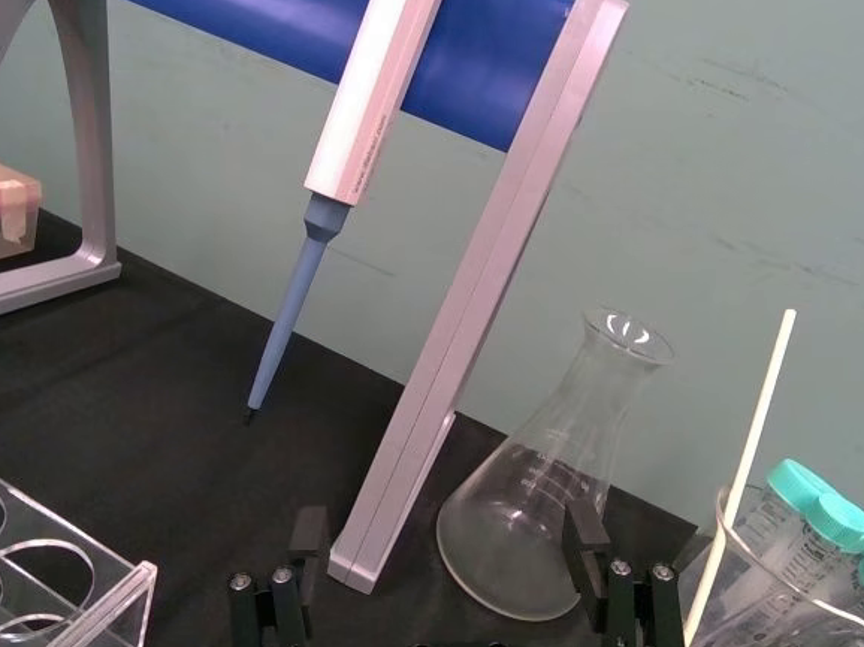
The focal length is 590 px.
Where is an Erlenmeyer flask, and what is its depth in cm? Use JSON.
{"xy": [503, 519], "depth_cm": 27.5}
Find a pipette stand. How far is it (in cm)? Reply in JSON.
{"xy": [416, 432], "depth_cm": 25.9}
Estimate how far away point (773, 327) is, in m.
0.578
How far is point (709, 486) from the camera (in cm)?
64.5
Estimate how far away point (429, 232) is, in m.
0.670
